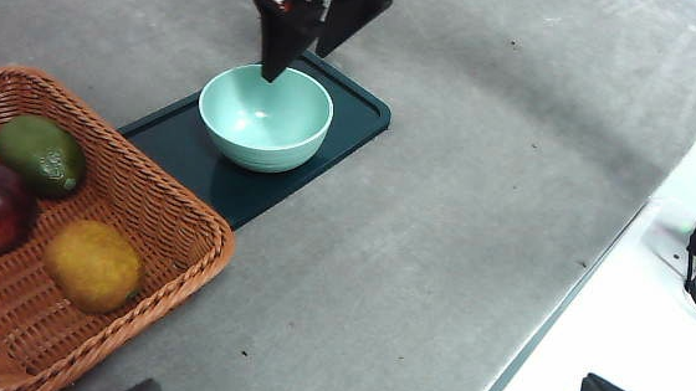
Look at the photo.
The physical length of the green fruit at x=42, y=153 comes to roughly 76 mm.
The real-world width of the green fruit at x=42, y=153 is close to 49 mm.
Looking at the dark rectangular plate at x=353, y=114 and the golden fruit at x=92, y=265, the one further back is the dark rectangular plate.
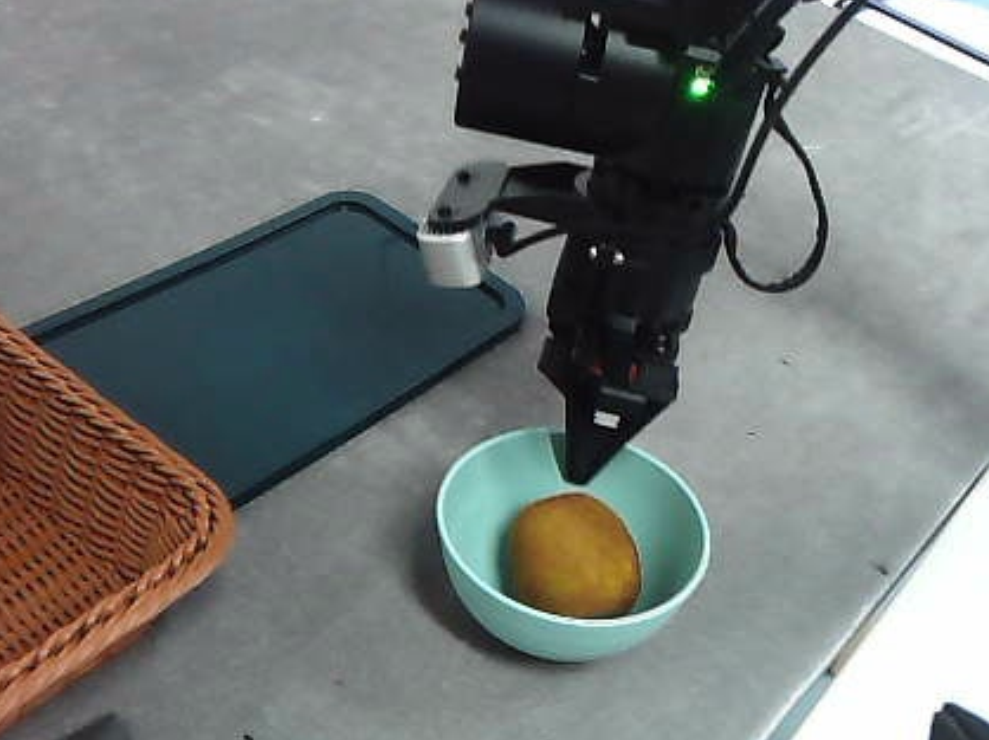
The real-world width of the brownish-orange fruit at x=571, y=552 is close to 58 mm.
Looking at the brownish-orange fruit at x=571, y=552 and the flat dark teal rectangular plate at x=280, y=325, the one further back is the flat dark teal rectangular plate.
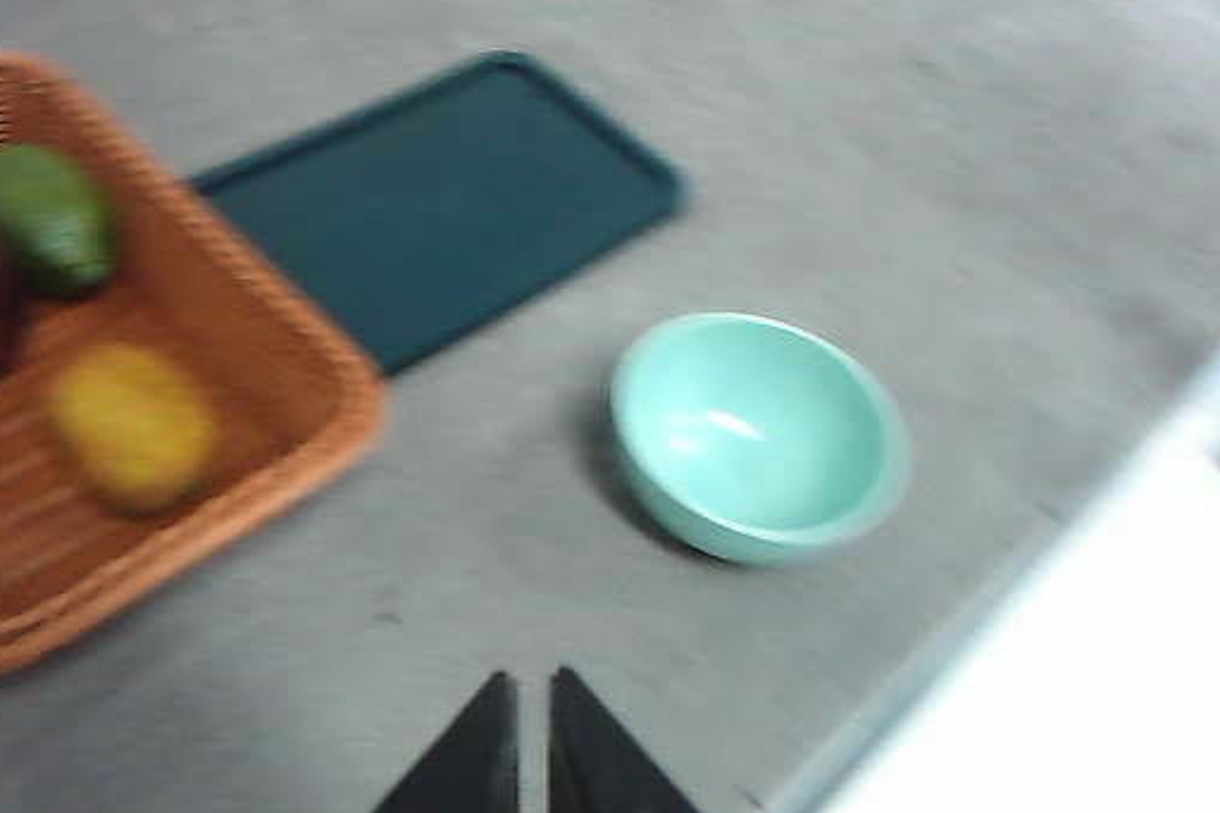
The real-world width of the golden fruit at x=132, y=425 is close to 54 mm.
Looking at the teal-green bowl at x=756, y=439 and the golden fruit at x=132, y=425, the one further back is the teal-green bowl.
